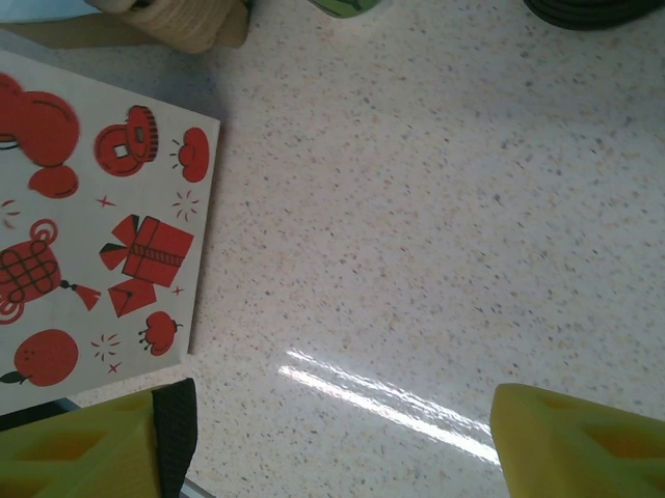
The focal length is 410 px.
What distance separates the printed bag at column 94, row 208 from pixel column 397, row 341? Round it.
9 inches
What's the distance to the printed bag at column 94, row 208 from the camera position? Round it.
10 inches
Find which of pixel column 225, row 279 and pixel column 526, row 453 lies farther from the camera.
Pixel column 225, row 279
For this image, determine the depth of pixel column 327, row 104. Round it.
12 inches
